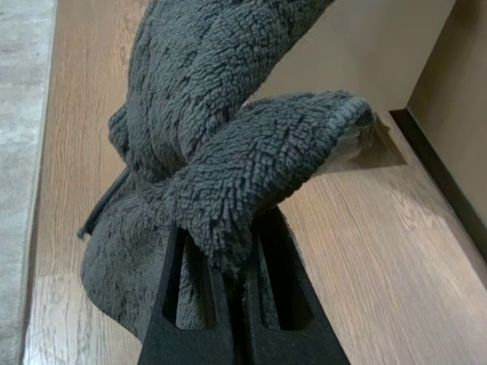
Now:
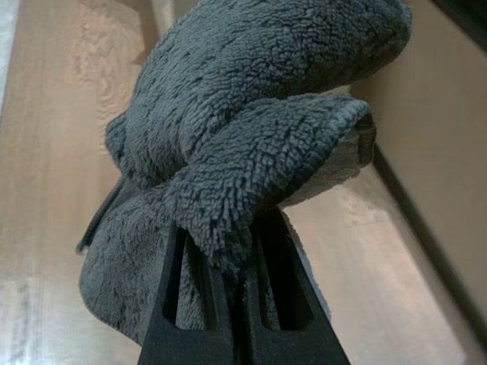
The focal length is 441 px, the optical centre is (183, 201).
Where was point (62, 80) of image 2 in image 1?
[108, 70]
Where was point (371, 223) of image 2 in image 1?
[429, 229]
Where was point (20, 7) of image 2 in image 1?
out of view
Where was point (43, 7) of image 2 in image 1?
out of view
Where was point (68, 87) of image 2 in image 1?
[114, 77]
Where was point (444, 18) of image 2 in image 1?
out of view
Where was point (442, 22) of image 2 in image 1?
out of view
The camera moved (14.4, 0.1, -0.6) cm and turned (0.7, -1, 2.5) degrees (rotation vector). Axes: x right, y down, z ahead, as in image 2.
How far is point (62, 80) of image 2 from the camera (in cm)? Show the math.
Match in image 1: (108, 70)
Lens distortion: small
With the camera's turn undone = (108, 70) rotated by (-0.7, 1, -2.5) degrees = (111, 79)
Disparity in x = 111 - 62 = 49 px
Pixels from centre = 111 - 183 = -72 px
Depth = (focal length · move right - pixels from centre · move ahead) / disparity = (441 · 14.4 - (-72) · (-0.6)) / 49 = (6350.4 - 43.2) / 49 = 6307.2 / 49 = 128.7 cm
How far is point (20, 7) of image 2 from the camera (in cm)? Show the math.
Match in image 1: out of view, so can't triangulate
Depth by eye ≈ 157.0 cm
